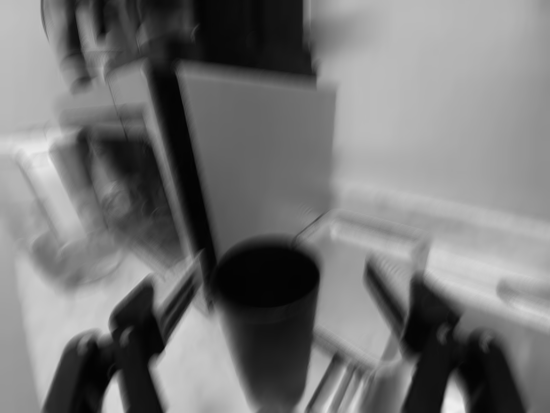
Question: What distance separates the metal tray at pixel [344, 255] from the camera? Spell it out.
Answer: Eighteen inches.

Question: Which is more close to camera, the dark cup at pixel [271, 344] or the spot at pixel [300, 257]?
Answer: The dark cup at pixel [271, 344].

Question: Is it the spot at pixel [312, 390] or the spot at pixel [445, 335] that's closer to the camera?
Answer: The spot at pixel [445, 335].

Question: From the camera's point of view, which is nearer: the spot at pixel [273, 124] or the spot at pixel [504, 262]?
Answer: The spot at pixel [273, 124].

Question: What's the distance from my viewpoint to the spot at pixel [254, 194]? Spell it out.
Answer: Twelve inches.

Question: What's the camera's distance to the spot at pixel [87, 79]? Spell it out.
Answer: Fifteen inches.

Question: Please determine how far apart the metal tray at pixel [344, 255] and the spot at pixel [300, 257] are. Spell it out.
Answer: Eleven inches.

